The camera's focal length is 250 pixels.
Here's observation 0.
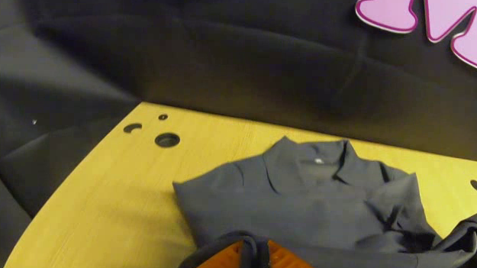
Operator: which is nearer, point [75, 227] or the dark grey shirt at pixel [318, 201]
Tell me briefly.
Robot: Point [75, 227] is in front.
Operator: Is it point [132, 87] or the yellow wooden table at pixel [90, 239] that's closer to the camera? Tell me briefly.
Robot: Closer: the yellow wooden table at pixel [90, 239]
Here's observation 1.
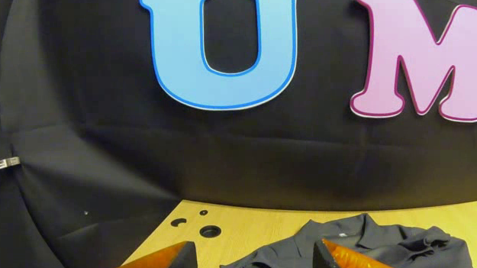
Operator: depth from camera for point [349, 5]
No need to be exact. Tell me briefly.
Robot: The camera is 14 inches from point [349, 5].
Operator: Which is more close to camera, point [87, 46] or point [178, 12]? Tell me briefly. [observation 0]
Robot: Point [178, 12], by the look of it.
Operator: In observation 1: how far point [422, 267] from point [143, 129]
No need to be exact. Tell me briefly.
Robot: 29 inches
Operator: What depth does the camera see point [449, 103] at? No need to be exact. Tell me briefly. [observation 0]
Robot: Looks like 15 inches.
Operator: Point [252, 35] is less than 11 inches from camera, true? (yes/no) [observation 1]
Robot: no
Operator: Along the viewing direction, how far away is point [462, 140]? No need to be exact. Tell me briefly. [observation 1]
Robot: 15 inches or so.
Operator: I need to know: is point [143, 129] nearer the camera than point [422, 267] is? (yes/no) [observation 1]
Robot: no
